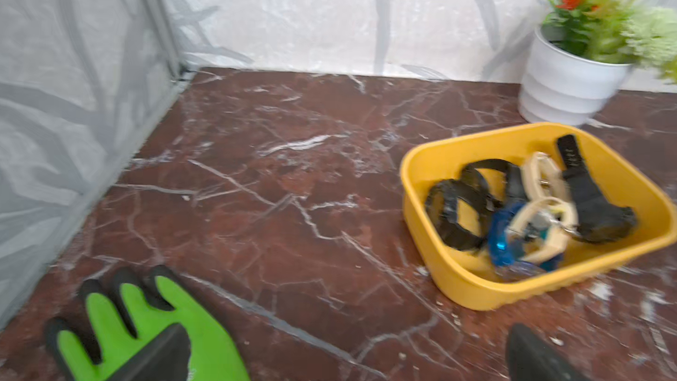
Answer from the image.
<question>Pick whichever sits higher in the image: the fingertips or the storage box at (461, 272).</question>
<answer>The storage box at (461, 272).</answer>
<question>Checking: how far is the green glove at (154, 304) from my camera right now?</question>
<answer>26.8 centimetres.</answer>
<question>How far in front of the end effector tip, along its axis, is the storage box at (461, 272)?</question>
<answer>12.0 centimetres.</answer>
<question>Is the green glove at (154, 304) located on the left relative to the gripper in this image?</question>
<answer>Yes.</answer>
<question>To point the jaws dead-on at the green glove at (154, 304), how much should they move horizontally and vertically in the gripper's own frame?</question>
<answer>Left: 16.7 centimetres and down: 13.3 centimetres.</answer>
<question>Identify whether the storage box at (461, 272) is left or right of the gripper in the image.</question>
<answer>Right.</answer>
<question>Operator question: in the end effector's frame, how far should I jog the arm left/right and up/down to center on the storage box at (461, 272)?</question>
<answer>Right: 8.7 centimetres and down: 9.3 centimetres.</answer>
